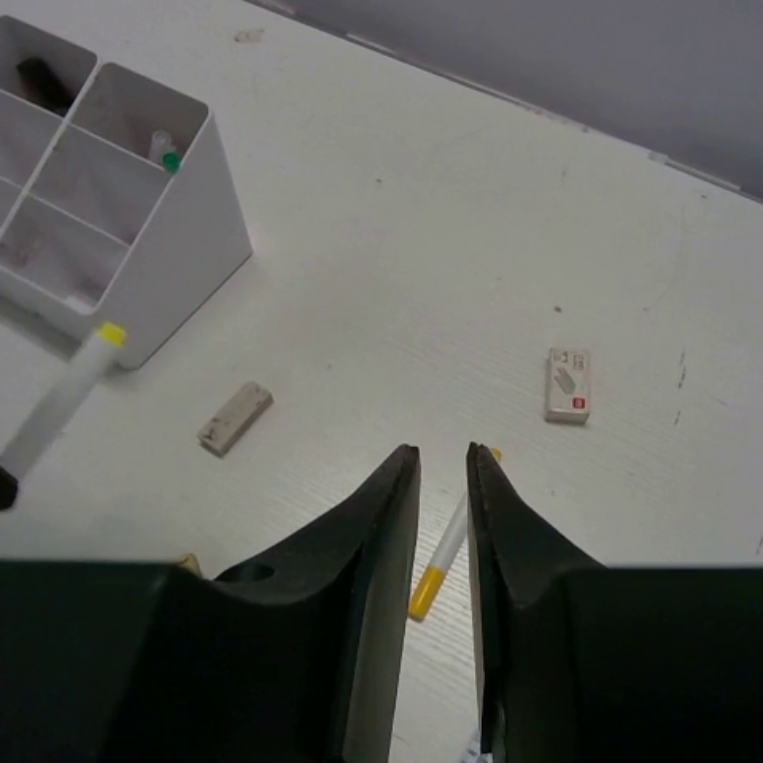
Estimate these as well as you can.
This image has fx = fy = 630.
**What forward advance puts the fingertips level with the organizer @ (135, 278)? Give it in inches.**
Roughly 9.2 inches.

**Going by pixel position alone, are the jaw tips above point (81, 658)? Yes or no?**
Yes.

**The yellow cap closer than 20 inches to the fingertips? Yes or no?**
Yes.

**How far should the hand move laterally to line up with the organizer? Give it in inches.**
Left 8.5 inches.

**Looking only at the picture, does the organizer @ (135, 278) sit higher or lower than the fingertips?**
Higher.

